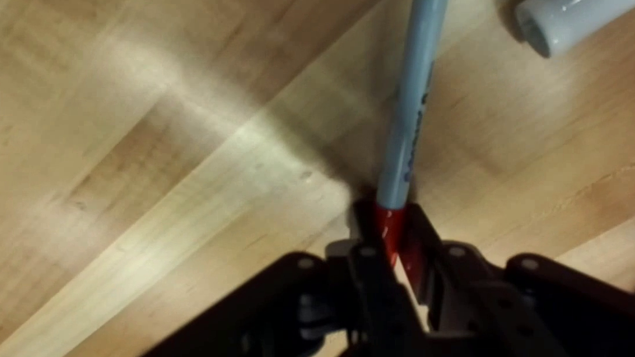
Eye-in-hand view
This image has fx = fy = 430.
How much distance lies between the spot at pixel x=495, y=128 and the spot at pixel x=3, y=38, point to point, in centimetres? They're about 16.6cm apart.
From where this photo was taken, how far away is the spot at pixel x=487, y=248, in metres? About 0.181m from the camera.
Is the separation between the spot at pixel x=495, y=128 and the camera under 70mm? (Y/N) N
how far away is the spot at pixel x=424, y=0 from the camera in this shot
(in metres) I'd estimate 0.121m.
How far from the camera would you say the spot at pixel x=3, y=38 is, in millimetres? 136mm.
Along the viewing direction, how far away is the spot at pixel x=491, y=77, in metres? 0.142m.
